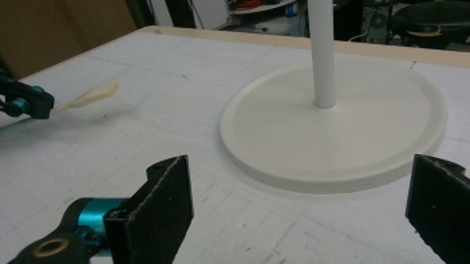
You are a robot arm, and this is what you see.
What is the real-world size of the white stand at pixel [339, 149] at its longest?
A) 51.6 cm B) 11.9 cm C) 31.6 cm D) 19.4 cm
D
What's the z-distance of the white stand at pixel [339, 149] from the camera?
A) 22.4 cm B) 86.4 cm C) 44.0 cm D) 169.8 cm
A
